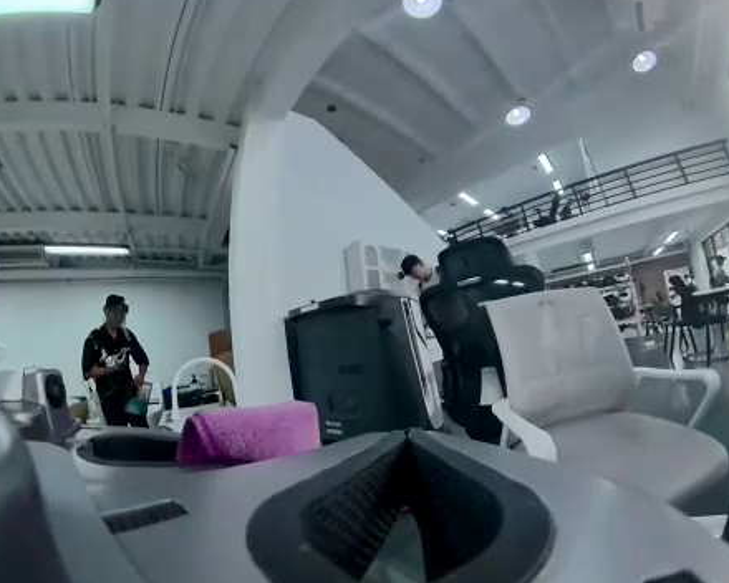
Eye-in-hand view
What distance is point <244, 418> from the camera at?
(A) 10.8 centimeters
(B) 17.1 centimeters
A
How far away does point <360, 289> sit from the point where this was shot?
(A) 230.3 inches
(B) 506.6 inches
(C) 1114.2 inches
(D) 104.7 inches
D
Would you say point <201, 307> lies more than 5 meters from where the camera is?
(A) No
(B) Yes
A
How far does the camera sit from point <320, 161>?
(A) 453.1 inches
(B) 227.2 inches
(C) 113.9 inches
C
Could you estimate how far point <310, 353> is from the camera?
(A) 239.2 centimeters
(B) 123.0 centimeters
B
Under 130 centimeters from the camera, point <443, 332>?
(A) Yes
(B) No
A
